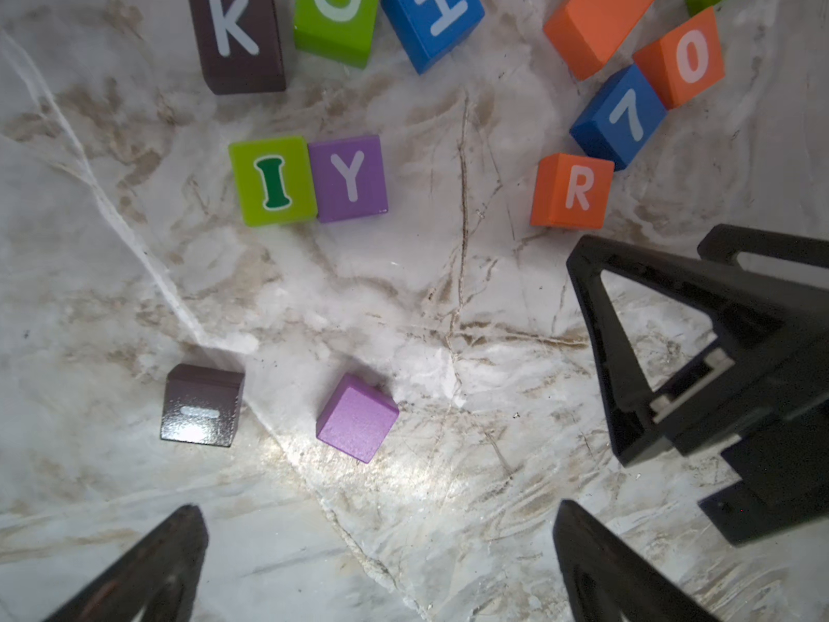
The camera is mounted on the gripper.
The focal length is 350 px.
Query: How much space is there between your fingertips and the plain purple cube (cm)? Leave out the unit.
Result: 7.1
